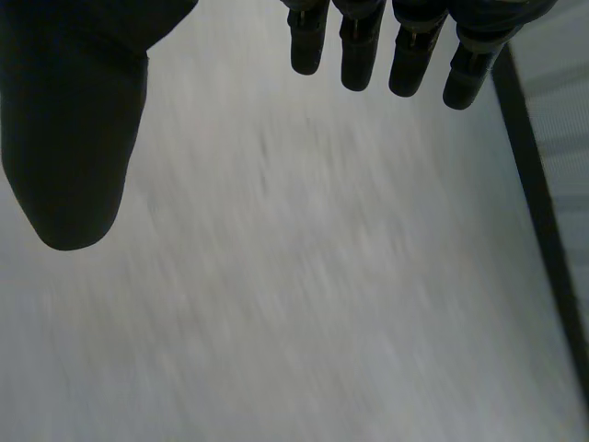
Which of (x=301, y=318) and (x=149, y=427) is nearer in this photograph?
(x=149, y=427)

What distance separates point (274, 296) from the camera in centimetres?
69.8

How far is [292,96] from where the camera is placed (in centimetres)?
75.4

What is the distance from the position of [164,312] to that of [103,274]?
11.1cm

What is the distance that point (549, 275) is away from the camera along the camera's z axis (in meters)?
1.264

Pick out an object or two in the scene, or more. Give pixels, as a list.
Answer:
- dark band (543, 230)

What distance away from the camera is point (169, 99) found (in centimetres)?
61.4

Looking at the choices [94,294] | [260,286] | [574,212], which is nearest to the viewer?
[94,294]

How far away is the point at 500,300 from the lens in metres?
1.124

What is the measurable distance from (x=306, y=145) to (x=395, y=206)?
292 mm

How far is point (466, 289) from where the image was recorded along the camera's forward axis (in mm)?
1027

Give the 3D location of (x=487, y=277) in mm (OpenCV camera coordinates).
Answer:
(591, 180, 1086)

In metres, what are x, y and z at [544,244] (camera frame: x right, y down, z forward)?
(0.883, 0.092, 1.254)

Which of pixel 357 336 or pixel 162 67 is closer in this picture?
pixel 162 67

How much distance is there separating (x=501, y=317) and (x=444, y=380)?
32.7cm

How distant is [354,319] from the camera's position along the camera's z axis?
803 millimetres

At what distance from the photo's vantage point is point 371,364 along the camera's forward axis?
818 millimetres

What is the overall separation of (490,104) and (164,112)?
1082 millimetres
